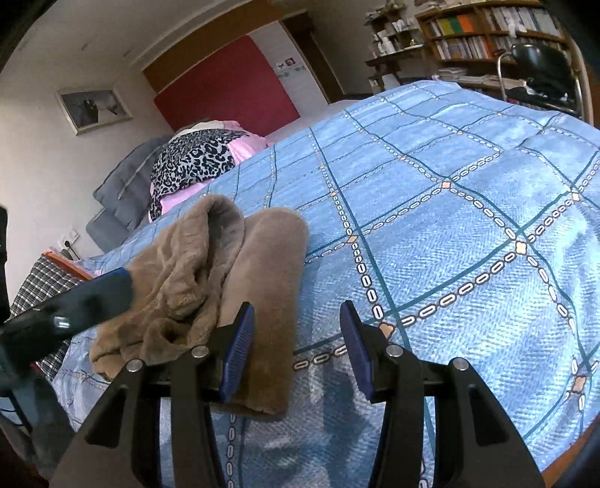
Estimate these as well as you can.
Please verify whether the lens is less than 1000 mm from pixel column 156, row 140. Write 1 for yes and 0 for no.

0

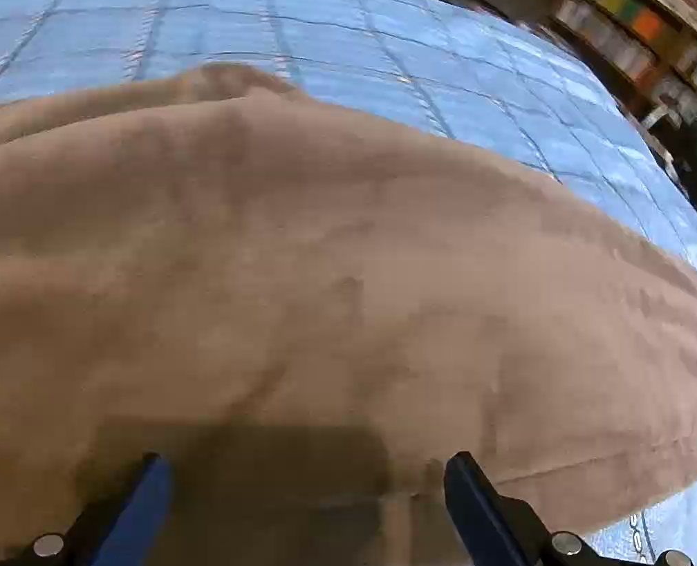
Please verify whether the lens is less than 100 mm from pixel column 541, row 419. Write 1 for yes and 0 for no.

0

